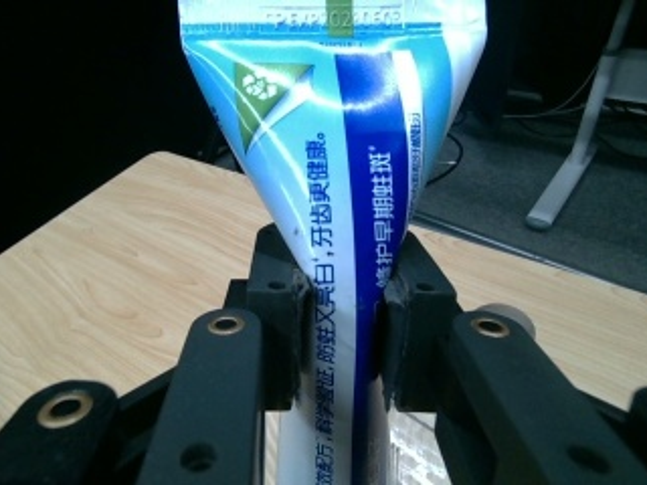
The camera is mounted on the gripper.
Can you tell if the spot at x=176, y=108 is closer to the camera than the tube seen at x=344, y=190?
No.

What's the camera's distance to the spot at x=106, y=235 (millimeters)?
527 millimetres.

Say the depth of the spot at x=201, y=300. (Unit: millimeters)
427 millimetres.

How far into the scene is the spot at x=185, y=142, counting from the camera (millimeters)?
1332 millimetres.

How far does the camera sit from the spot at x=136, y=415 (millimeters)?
63 millimetres.

